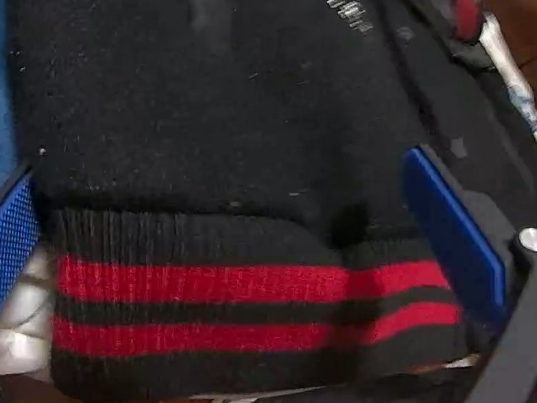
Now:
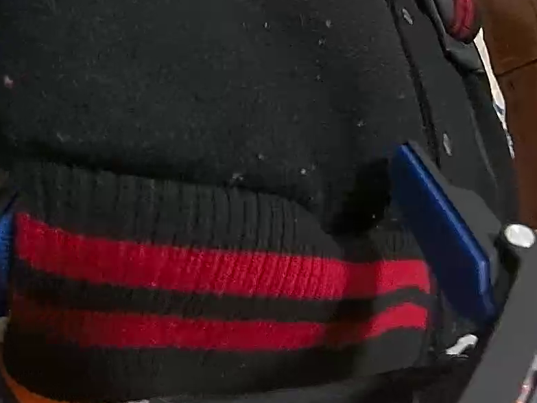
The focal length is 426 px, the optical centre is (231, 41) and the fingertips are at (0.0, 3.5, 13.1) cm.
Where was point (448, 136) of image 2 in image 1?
[462, 140]
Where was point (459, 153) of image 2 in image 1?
[474, 155]
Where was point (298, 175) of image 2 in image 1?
[292, 197]
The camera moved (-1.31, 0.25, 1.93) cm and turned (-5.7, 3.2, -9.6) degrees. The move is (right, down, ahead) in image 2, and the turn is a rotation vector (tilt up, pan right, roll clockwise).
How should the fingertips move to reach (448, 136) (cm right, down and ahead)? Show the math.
In image 1: (462, 140)
Lens distortion: noticeable, but triangulation still works here
Corrected for the turn = (462, 140) rotated by (5.7, -3.2, 9.6) degrees = (412, 128)
Parallax in x = 412 - 448 = -36 px
Pixels from centre = 412 - 231 = 181 px
Depth = (focal length · move right - pixels from centre · move ahead) / parallax = (426 · (-1.31) - 181 · 1.93) / (-36) = (-558.06 - 349.33) / (-36) = -907.39 / (-36) = 25.2 cm
Right of the camera ≈ 14.4 cm
Down from the camera ≈ 6.4 cm
Offset = (right, down, depth) - fingertips = (14.4, 6.4, 25.2) - (0.0, 3.5, 13.1) = (14.4, 2.9, 12.1) cm
Between the fingers? no
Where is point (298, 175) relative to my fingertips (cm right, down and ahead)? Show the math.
In image 1: (292, 197)
Lens distortion: small
Corrected for the turn = (292, 197) rotated by (5.7, -3.2, 9.6) degrees = (244, 156)
Parallax in x = 244 - 298 = -54 px
Pixels from centre = 244 - 231 = 13 px
Depth = (focal length · move right - pixels from centre · move ahead) / parallax = (426 · (-1.31) - 13 · 1.93) / (-54) = (-558.06 - 25.09) / (-54) = -583.15 / (-54) = 10.8 cm
Right of the camera = (x - centre x) · depth / focal length = (298 - 231) · 10.8 / 426 = 1.7 cm
Down from the camera = (y - centre y) · depth / focal length = (175 - 41) · 10.8 / 426 = 3.4 cm
Offset = (right, down, depth) - fingertips = (1.7, 3.4, 10.8) - (0.0, 3.5, 13.1) = (1.7, -0.1, -2.3) cm
Between the fingers? yes
